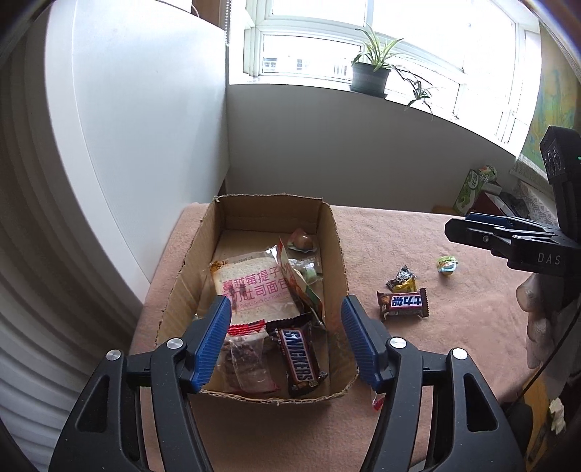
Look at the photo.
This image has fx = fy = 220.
Query: What's the depth of point (140, 169) in this frame? I need it in cm. Round it.
Result: 24 cm.
Query: Find the distance between the bread pack at pixel (254, 287) and point (232, 329). I need it in cm. Round it.
Result: 6 cm.
Query: I'm wondering how far the cardboard box at pixel (334, 232) is from the brown chocolate bar at pixel (403, 303). I need it in cm. Round it.
Result: 13 cm.
Query: Next: the green jelly cup at pixel (447, 263) or the brown chocolate bar at pixel (403, 303), which is closer to the camera?
Result: The brown chocolate bar.
Query: Tell me if the cardboard box at pixel (334, 232) is farther away than the bread pack at pixel (254, 287). Yes or no?
Result: Yes.
Query: How far does point (345, 115) lie from the point of view of this shot? I need it in cm. Round it.
Result: 67 cm.
Query: What's the depth of point (143, 205) in this frame? I need it in cm. Round it.
Result: 25 cm.
Query: camera to point (232, 329) distance pls
I need it in cm. Round it.
Result: 17 cm.
